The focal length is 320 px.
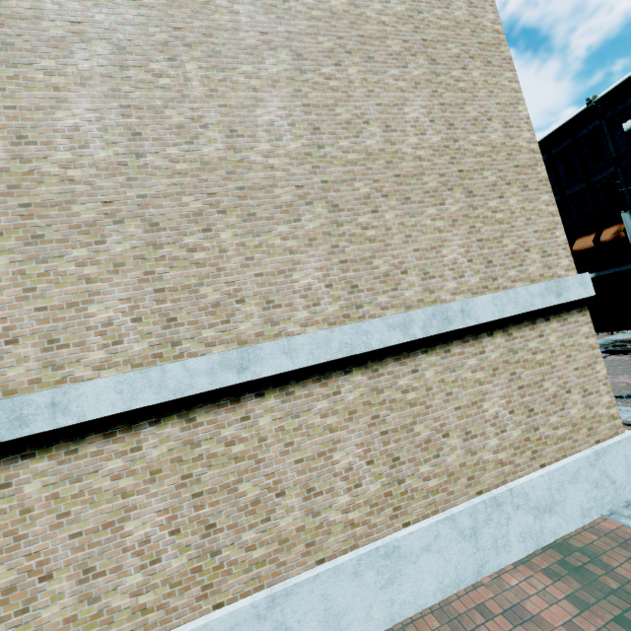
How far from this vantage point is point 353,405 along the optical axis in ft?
13.2

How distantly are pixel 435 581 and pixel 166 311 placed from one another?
15.1 ft

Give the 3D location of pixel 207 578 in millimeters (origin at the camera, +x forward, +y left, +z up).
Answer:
(3357, 1149, -2796)

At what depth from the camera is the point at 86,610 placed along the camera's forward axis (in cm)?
306

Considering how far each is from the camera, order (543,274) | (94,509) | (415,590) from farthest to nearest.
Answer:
(543,274) → (415,590) → (94,509)

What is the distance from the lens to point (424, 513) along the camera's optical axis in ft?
13.3

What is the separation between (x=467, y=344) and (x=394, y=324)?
4.09ft

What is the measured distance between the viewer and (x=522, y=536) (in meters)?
4.25

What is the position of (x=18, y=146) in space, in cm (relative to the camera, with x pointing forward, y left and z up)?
(348, 328, 186)

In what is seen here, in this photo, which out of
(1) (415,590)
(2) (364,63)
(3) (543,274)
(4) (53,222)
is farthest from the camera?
(3) (543,274)

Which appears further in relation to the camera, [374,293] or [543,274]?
[543,274]

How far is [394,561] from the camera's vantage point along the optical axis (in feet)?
12.4

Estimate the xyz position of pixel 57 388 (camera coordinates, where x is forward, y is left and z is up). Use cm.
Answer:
(317, 259, -74)

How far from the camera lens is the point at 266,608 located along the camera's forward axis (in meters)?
3.37

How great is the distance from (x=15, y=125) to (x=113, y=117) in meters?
0.99

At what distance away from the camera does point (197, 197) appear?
3.90 metres

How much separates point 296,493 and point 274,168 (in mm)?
4098

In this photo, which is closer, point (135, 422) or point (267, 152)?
point (135, 422)

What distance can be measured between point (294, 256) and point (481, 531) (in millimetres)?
4337

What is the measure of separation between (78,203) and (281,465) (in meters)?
3.78

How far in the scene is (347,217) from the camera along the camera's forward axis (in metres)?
4.38

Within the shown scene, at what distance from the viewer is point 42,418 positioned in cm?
311

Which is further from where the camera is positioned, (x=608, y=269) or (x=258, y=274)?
(x=608, y=269)
